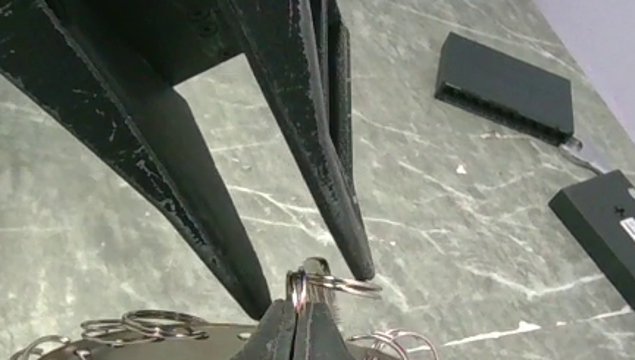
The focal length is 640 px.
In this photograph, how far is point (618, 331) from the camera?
569 millimetres

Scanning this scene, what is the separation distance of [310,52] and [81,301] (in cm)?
36.2

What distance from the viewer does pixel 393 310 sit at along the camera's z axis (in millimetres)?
514

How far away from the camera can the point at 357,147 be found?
62.7 cm

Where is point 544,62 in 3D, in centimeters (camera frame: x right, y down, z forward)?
(29.2, -14.9, 82.9)

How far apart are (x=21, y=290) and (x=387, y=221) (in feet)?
0.997

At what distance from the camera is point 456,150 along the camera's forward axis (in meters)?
0.667

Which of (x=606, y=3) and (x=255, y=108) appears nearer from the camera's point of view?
(x=255, y=108)

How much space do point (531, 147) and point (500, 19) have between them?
238 mm

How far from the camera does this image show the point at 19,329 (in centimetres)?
41.9

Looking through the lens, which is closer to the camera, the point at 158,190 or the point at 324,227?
the point at 158,190

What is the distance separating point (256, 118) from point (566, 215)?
323mm

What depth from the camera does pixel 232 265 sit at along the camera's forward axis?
15.7cm

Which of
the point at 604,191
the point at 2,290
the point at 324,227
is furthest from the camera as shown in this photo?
the point at 604,191

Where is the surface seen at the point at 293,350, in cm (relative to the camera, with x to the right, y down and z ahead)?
(-0.4, 3.0, 10.9)

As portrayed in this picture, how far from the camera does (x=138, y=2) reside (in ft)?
0.530

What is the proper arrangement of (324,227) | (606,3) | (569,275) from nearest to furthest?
(324,227) → (569,275) → (606,3)

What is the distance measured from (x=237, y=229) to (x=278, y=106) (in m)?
0.040

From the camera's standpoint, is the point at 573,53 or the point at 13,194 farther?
the point at 573,53

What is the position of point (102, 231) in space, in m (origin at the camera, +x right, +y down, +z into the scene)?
(-0.164, 0.040, 0.486)

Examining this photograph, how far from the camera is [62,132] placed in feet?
1.765

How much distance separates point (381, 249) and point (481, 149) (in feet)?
0.643

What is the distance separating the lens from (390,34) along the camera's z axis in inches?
30.32
